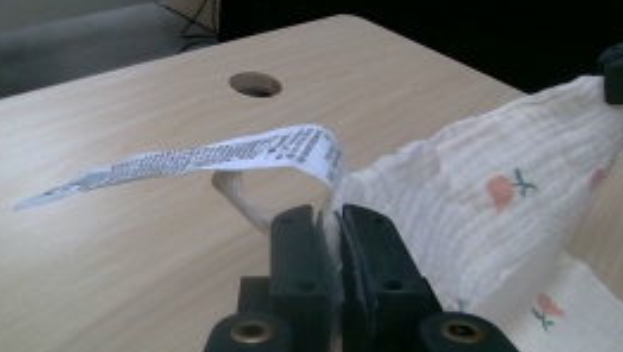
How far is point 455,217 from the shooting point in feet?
0.733

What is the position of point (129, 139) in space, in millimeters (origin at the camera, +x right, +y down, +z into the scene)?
(-137, -28, 383)

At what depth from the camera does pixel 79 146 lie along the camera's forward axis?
364mm

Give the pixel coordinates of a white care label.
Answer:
(191,162)

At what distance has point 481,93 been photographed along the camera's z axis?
560 millimetres

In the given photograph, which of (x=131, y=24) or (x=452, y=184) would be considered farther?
(x=131, y=24)

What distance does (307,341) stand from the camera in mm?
76

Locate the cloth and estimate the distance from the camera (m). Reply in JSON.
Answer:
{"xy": [474, 198], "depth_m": 0.232}

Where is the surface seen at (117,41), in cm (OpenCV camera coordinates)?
(-74.1, -51.1, 196.4)

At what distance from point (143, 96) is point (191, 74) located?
6.0 cm

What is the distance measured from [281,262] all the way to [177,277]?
0.217 m

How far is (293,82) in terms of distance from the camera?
0.503 m

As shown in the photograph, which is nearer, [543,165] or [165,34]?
[543,165]

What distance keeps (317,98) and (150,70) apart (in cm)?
15.5

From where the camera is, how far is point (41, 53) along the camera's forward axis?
69.71 inches

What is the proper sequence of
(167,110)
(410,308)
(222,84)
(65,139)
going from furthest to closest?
(222,84) > (167,110) > (65,139) > (410,308)

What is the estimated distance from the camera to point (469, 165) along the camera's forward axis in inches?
9.31

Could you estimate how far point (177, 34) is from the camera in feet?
6.965

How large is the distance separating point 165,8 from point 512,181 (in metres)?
2.300
